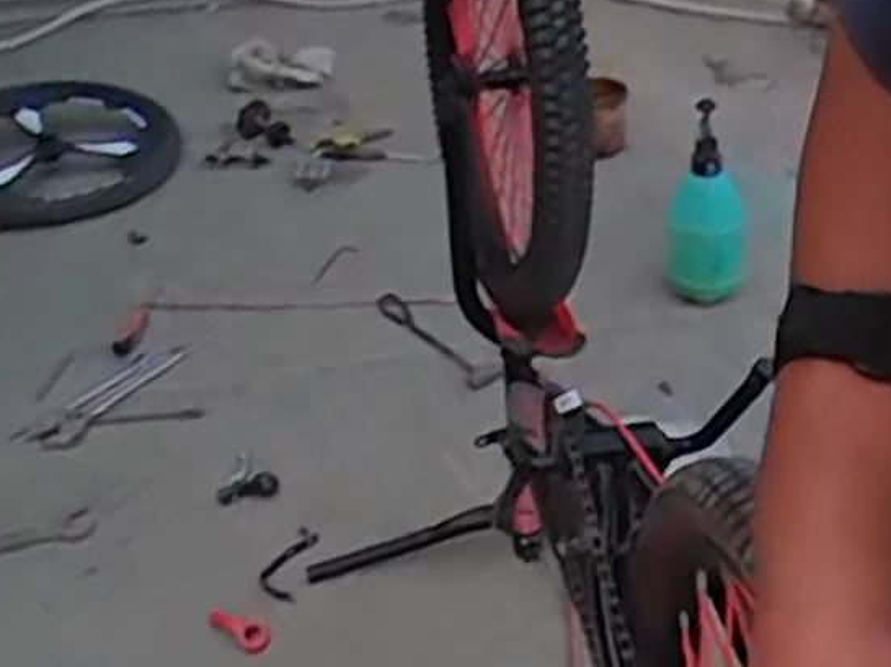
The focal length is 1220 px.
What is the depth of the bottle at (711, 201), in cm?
187.0
